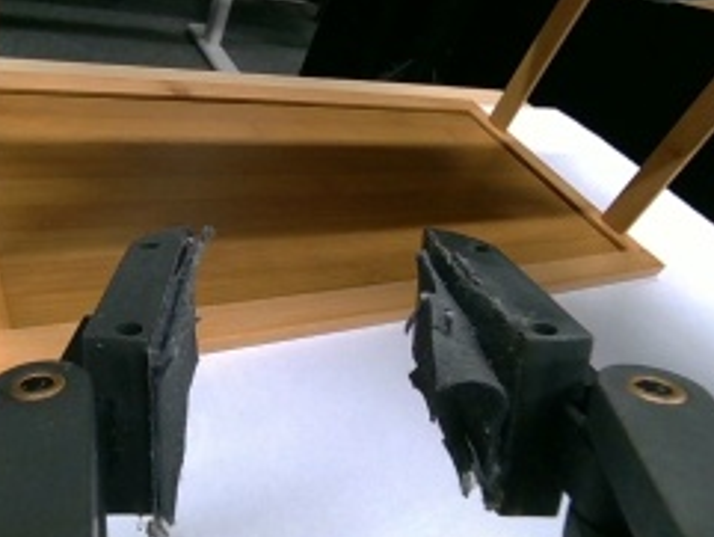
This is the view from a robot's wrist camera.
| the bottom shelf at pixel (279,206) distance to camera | 15.0in |
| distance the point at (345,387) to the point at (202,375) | 2.7in |
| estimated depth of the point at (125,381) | 2.8in |
